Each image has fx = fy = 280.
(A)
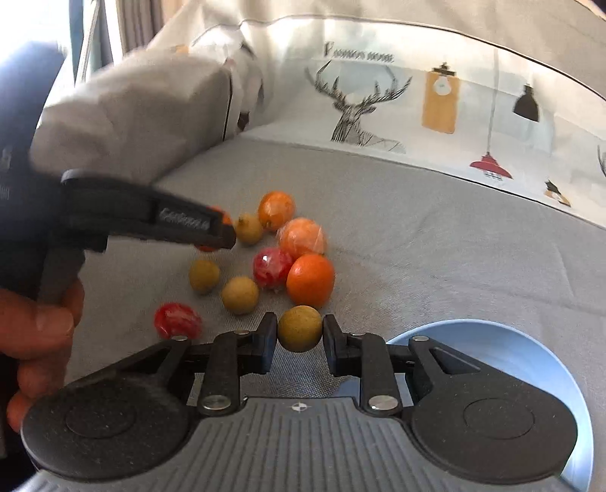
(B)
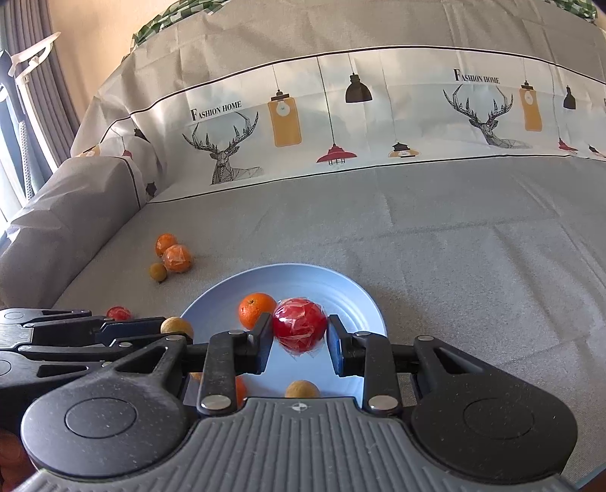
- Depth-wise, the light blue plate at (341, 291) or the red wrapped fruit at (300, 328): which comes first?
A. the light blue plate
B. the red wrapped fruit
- B.
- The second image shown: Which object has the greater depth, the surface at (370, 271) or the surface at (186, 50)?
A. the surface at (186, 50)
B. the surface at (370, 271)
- A.
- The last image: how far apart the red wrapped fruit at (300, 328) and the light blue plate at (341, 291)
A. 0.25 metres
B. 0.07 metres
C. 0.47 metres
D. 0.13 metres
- D.
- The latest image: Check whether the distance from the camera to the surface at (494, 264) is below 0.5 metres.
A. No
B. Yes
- B.
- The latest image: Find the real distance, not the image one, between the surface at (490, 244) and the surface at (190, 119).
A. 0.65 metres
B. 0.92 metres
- A.
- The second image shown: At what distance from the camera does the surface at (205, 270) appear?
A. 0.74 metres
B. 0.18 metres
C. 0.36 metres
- C.
